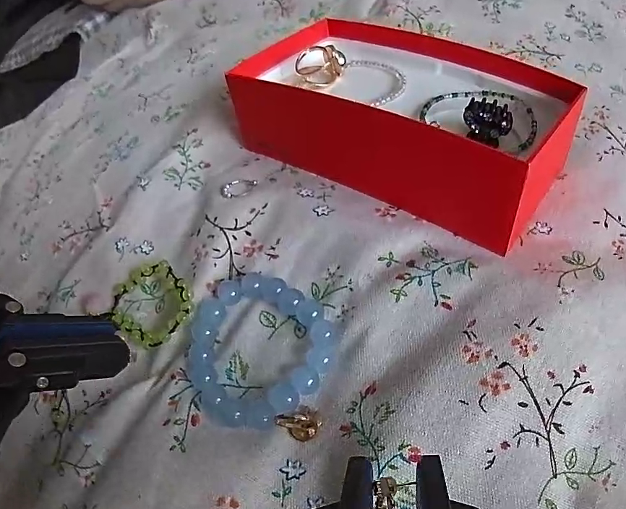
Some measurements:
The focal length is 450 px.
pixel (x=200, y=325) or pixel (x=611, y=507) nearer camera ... pixel (x=611, y=507)
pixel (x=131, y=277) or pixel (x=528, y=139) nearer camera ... pixel (x=528, y=139)
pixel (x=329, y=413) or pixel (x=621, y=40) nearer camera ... pixel (x=329, y=413)
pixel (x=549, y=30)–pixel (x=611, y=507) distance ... 381 millimeters
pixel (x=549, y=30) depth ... 326 millimeters
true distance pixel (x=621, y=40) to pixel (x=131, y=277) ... 428 millimeters
